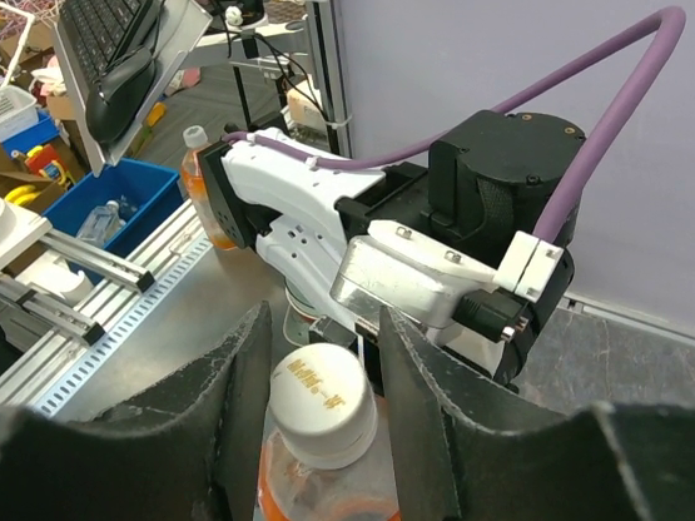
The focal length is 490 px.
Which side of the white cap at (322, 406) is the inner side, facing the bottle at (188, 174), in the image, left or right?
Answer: left
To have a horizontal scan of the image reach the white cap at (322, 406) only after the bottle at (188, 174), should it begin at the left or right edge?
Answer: left
